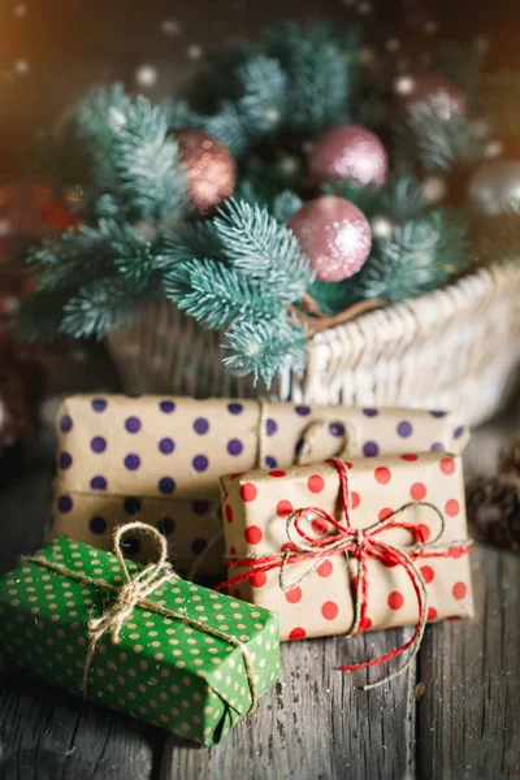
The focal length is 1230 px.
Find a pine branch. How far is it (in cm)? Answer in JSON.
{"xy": [150, 164], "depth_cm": 92.4}
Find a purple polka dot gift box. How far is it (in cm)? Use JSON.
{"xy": [204, 450], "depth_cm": 89.0}
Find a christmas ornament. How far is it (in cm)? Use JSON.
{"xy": [206, 168], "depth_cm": 95.0}
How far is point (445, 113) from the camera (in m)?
1.044
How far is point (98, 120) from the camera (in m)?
0.978
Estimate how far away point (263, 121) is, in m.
1.042
